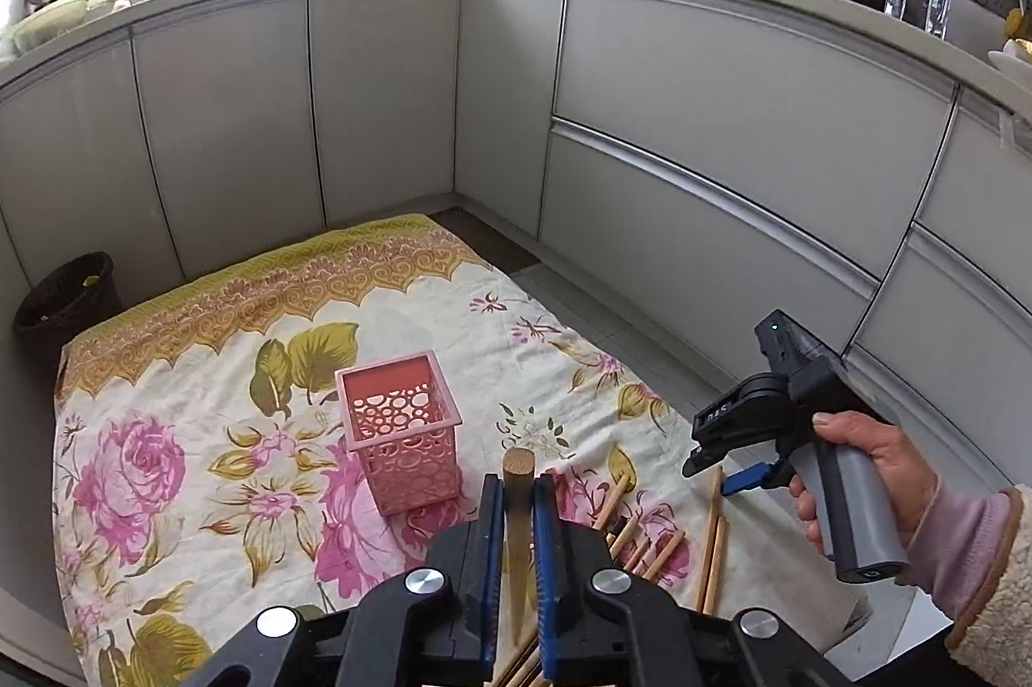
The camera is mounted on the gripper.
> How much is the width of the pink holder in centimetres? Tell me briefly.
7.7 cm, roughly.
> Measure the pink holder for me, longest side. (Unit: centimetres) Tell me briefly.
About 12.1 cm.
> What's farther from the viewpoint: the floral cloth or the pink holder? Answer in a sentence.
The farther one is the floral cloth.
